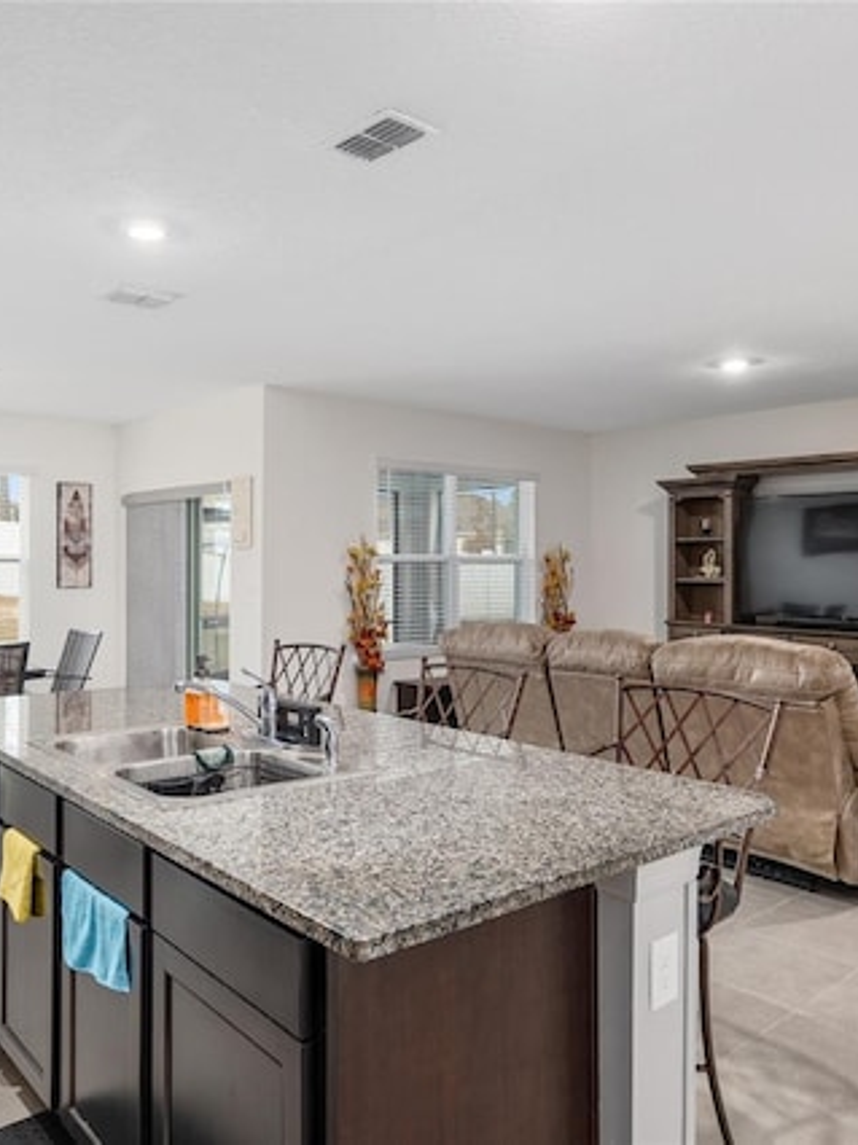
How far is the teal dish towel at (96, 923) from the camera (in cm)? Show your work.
Edge pixels: (64, 870), (129, 992)
Physical size ≈ 29.1 cm
Size in pixels = √((129 − 64)² + (992 − 870)²) = 138 px
Focal length ≈ 930 px
Depth = focal length × physical size ÷ size in pixels = 930 × 29.1 ÷ 138 = 196.1 cm
